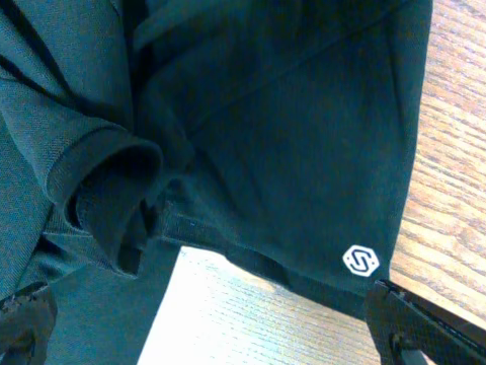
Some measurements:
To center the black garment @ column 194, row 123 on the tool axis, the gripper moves 0.01 meters to the left and 0.02 meters up.
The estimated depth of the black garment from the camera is 0.18 meters.
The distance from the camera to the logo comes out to 0.19 meters.
